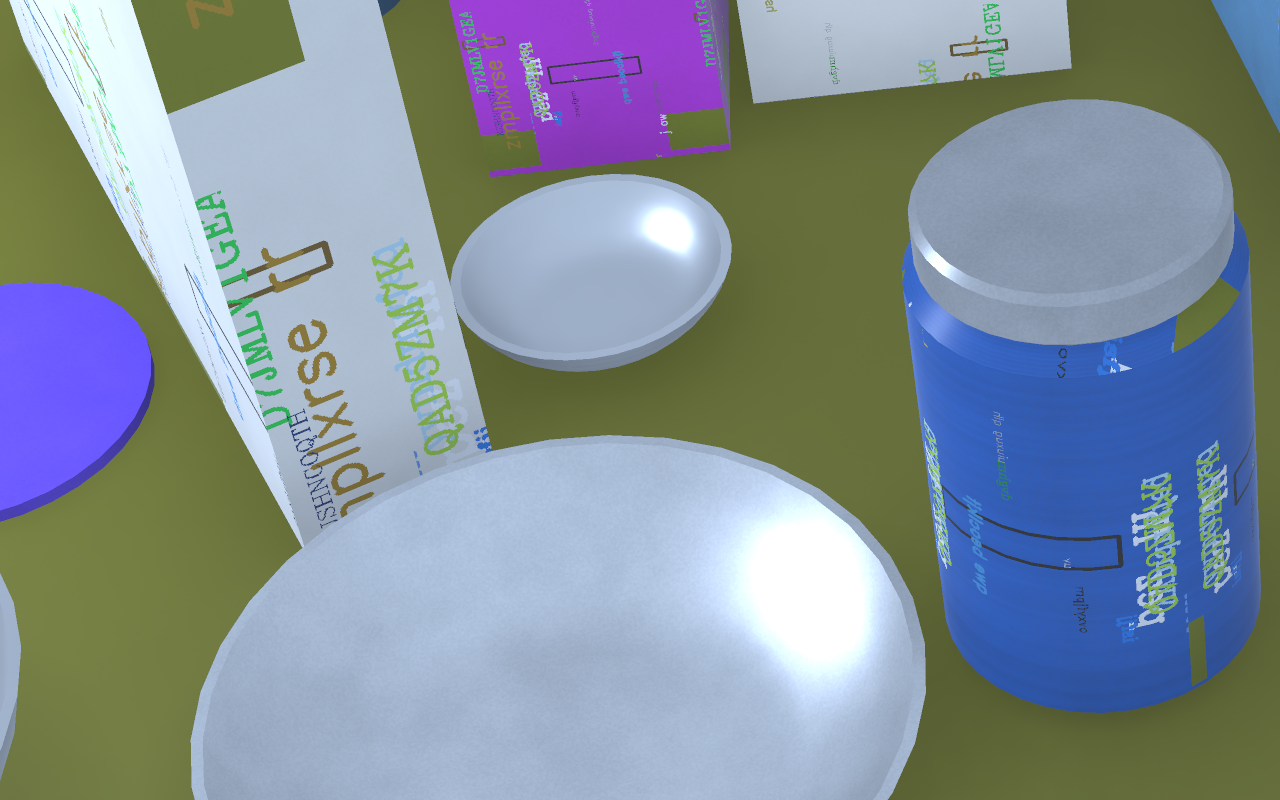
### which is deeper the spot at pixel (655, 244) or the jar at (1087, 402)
I'd go with the spot at pixel (655, 244).

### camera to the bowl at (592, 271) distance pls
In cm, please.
Maybe 92.9 centimetres.

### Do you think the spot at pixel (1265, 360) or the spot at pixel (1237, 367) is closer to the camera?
The spot at pixel (1237, 367) is closer.

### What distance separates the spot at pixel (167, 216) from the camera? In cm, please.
85.5 centimetres from the camera.

